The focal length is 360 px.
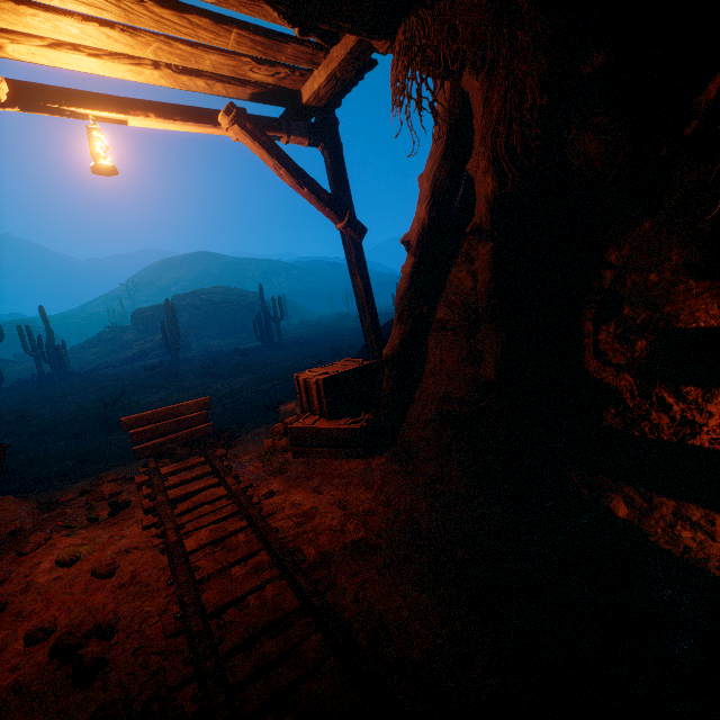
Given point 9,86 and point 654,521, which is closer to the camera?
point 654,521

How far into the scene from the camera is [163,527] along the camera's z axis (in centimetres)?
367

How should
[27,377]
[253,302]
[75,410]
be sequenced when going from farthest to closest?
[253,302] > [27,377] > [75,410]

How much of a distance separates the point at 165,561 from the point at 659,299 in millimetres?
4501

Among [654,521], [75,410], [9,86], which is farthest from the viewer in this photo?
[75,410]

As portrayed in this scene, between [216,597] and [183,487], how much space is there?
205 centimetres

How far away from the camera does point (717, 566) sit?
8.46 ft

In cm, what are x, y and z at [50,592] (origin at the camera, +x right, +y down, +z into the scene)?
(-250, 188, 291)

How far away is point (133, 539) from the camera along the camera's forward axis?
11.8 ft

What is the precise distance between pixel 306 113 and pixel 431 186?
204 centimetres

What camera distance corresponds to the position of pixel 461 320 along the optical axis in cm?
383

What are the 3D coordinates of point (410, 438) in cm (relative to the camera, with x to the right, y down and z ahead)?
(65, 101, 464)

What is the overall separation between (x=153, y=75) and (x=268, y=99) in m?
1.21

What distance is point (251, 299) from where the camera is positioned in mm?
35312

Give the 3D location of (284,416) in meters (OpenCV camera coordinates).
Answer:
(-1.33, 1.00, 6.31)

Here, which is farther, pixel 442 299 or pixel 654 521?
pixel 442 299

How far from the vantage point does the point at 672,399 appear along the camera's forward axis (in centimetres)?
271

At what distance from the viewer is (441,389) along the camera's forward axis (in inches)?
165

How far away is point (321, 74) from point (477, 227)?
2470mm

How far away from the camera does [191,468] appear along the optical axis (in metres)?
5.13

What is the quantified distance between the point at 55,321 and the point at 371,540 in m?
76.0

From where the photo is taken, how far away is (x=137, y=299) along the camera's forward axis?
77.8m

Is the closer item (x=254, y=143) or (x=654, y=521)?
(x=654, y=521)
